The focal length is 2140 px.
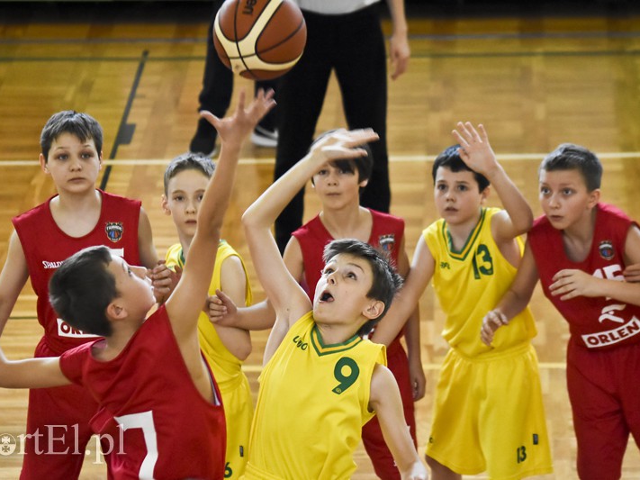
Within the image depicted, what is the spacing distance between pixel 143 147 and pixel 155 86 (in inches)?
77.1

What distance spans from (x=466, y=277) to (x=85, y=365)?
2456mm

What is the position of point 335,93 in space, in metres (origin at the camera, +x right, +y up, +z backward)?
(0.12, 1.13, -16.44)

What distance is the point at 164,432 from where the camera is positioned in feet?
19.4

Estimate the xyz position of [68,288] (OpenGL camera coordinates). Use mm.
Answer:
(-694, -134, -5907)

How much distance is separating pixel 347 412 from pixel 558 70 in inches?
426

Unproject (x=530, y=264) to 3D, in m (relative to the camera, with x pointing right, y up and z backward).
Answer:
(0.78, -0.09, -7.95)

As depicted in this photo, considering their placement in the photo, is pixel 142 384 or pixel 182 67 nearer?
pixel 142 384

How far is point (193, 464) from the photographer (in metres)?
6.00

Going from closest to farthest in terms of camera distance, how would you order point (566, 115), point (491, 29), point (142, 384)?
point (142, 384) < point (566, 115) < point (491, 29)

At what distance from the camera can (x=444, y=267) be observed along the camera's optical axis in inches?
322

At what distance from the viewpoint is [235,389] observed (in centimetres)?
782

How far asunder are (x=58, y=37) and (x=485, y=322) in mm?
11395

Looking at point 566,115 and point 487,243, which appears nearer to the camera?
point 487,243

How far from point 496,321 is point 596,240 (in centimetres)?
47

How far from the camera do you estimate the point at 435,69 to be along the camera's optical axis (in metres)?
17.0

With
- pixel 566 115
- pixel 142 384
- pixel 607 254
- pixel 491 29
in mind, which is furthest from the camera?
pixel 491 29

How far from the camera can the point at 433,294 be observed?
38.1ft

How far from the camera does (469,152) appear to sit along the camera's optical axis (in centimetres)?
766

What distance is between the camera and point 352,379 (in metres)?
6.22

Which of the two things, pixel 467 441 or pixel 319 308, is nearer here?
pixel 319 308

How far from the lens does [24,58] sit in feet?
57.7

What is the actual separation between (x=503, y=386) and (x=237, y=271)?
1094 millimetres
